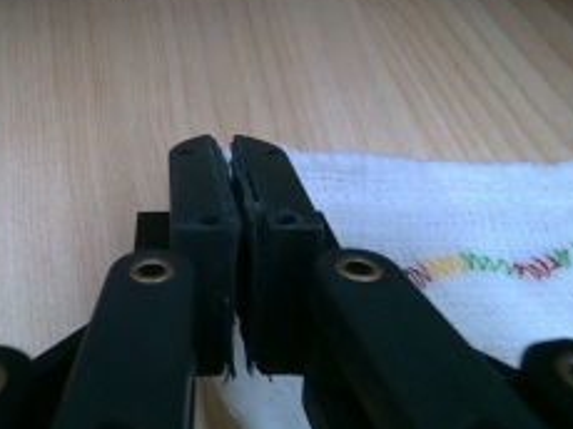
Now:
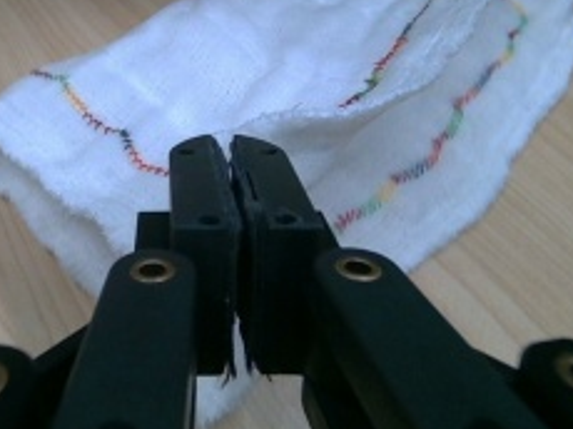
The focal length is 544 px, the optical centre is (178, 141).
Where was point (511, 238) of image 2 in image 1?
out of view
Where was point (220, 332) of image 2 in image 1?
on the gripper
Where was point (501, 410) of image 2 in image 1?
on the gripper
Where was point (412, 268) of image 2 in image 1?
out of view
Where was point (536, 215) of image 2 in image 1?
out of view
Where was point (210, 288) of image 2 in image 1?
on the gripper
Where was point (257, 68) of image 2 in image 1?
out of view
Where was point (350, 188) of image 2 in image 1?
out of view
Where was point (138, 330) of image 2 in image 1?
on the gripper
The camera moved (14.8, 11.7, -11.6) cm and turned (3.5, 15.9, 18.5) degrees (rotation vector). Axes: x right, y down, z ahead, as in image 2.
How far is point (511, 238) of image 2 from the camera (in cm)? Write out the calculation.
Match in image 1: out of view, so can't triangulate
Depth ≈ 19.9 cm
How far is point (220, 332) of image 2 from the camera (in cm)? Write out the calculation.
Match in image 1: it moves with the camera, so can't triangulate
Depth ≈ 7.7 cm
